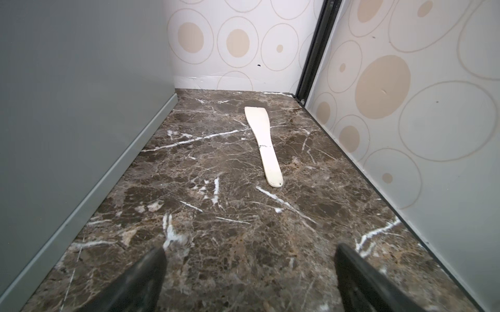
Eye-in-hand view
From the hand's current position, the wooden spatula at 257,118 is to the right.
Along the tool axis, the wooden spatula at 257,118 sits beyond the tool tip by 29.6 centimetres.
